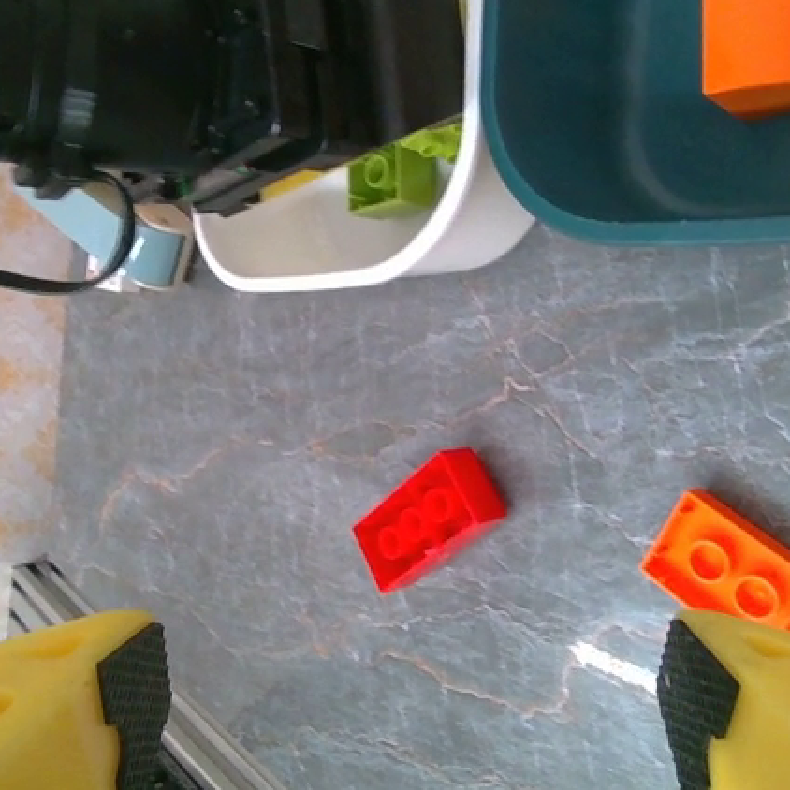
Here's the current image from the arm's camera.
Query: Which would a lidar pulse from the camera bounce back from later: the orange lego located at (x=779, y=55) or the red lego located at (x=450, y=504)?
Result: the red lego
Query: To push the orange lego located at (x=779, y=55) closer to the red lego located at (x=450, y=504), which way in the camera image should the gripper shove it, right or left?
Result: left
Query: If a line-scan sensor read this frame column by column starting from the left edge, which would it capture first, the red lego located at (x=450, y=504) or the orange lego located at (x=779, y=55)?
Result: the red lego
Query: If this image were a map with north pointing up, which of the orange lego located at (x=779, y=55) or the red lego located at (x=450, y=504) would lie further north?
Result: the orange lego
